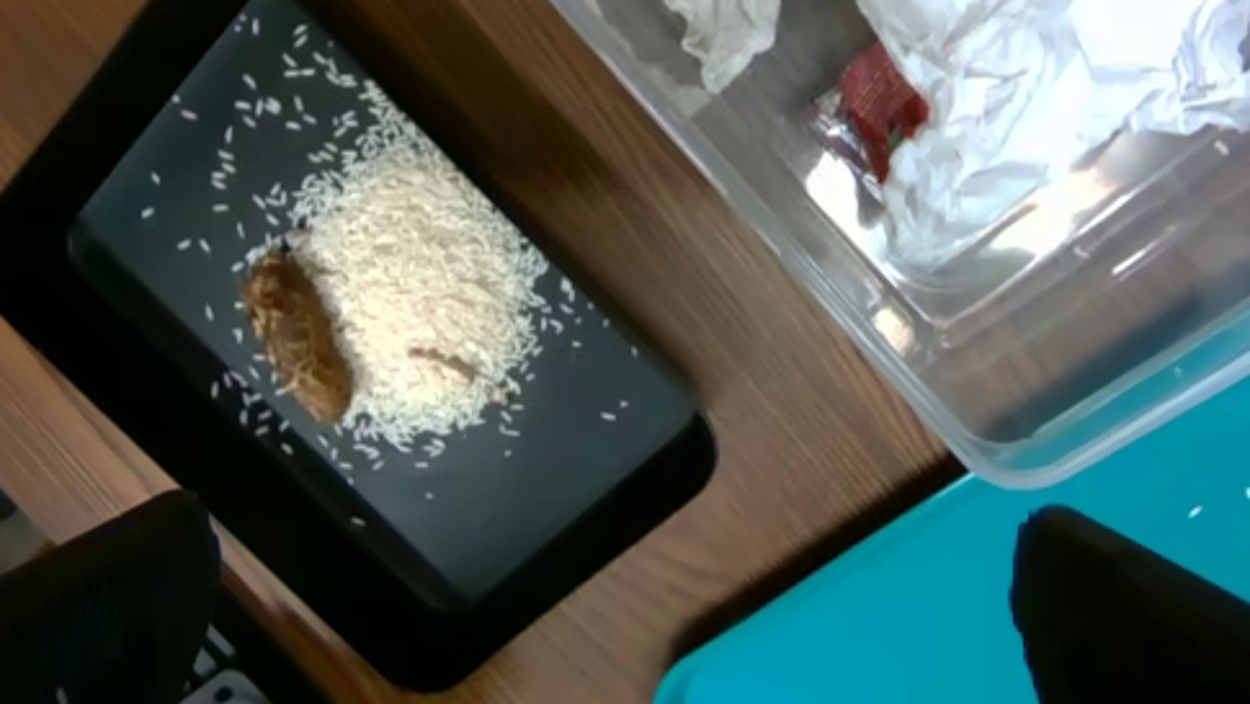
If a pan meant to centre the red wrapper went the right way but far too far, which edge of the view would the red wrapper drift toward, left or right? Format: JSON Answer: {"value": "left"}
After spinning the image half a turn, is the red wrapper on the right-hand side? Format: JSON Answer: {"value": "no"}
